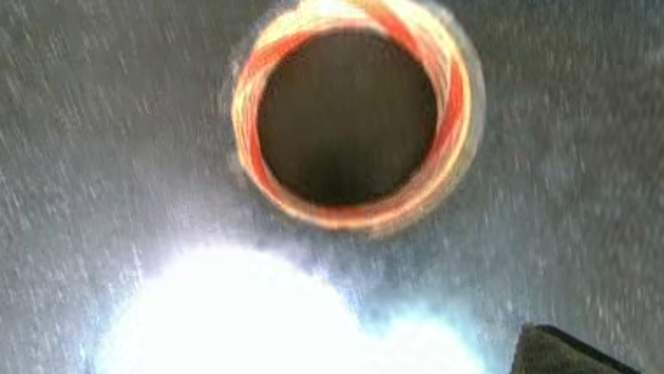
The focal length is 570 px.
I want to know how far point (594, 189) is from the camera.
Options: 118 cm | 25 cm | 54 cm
25 cm
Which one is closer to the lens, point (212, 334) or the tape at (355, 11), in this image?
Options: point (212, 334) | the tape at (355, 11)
the tape at (355, 11)
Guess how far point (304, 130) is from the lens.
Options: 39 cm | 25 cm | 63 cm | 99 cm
25 cm
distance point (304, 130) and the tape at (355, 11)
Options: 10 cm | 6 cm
6 cm
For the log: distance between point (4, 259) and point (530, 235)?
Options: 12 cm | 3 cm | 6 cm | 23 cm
23 cm
